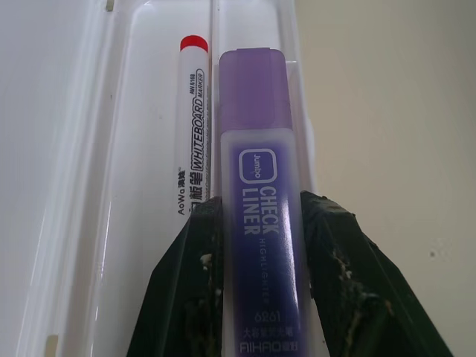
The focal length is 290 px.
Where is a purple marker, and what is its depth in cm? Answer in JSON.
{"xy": [266, 285], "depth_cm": 7.6}
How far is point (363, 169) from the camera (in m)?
0.124
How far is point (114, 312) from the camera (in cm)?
10.6
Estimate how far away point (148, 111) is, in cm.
13.2
